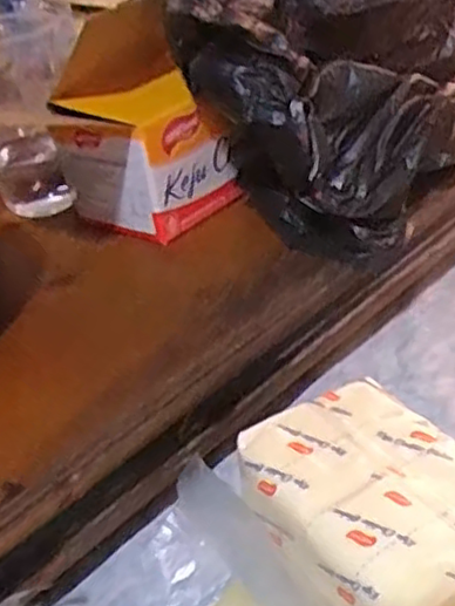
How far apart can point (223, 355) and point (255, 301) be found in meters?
0.04

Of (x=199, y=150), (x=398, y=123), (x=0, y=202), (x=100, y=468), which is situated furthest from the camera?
(x=0, y=202)

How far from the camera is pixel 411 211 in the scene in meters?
0.52

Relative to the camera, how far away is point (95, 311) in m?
0.51

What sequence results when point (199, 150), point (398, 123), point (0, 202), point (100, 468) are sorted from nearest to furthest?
point (100, 468), point (398, 123), point (199, 150), point (0, 202)

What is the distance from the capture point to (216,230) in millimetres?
583

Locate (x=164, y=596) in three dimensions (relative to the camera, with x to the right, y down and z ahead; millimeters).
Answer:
(-32, 148, 389)

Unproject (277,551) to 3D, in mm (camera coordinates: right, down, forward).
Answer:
(23, 118, 363)

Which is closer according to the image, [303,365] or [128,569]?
[128,569]

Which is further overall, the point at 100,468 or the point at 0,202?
the point at 0,202

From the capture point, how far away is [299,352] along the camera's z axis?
1.633 feet

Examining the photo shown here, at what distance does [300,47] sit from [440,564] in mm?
368

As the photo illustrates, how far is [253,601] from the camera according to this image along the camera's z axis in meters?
0.36

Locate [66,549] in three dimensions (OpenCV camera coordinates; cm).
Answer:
(-8.0, 12.3, 38.8)

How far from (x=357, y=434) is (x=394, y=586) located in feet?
0.29

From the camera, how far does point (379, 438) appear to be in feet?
1.21

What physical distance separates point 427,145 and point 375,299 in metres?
0.11

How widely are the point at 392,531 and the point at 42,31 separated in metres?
0.73

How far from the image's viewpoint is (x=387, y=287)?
54.9 centimetres

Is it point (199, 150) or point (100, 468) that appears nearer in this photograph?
point (100, 468)

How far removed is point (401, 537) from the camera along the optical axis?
0.31 meters

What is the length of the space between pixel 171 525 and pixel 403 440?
13.5 cm

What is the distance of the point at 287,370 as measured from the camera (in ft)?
1.63
